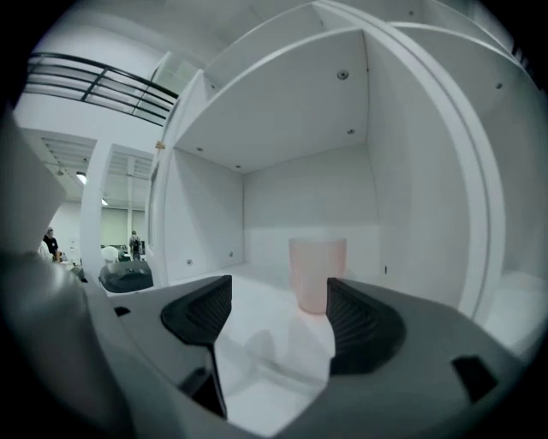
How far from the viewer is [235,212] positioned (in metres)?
0.389

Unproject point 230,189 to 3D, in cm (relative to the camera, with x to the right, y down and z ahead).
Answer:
(-13.9, -8.5, 37.5)

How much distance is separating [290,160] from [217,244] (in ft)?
0.988

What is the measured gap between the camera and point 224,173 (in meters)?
0.356

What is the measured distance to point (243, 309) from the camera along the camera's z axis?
149mm

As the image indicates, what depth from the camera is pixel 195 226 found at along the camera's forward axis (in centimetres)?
27.8

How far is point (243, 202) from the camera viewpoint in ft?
1.372

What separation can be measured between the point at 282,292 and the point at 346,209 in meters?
0.211

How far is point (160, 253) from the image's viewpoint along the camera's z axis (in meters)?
0.206

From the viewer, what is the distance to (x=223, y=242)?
0.342m

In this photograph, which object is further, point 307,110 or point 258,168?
point 258,168

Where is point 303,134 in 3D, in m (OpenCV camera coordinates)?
(0.054, -0.167, 0.231)

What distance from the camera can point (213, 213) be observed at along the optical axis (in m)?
0.323

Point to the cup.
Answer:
[318,273]

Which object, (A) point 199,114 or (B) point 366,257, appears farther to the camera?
(B) point 366,257

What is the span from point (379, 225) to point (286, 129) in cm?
26.7

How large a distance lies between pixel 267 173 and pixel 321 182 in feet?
0.535

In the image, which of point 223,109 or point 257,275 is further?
point 257,275
